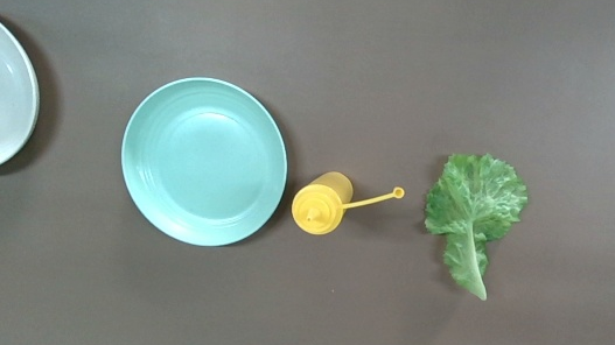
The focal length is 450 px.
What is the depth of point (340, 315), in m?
0.588
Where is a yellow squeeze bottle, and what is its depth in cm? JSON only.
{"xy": [322, 202], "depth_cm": 41.1}
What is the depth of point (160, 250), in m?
0.581
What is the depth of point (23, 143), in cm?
55.2
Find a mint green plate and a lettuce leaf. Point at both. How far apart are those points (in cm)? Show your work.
Mint green plate: at (203, 149), depth ≈ 55.0 cm
Lettuce leaf: at (475, 202), depth ≈ 54.0 cm
Offset across the image ≈ 33.5 cm
Depth offset = 55.0 - 54.0 = 1.0 cm
Total distance = √(offset across the image² + depth offset²) = √(33.5² + 1.0²) = 33.5 cm
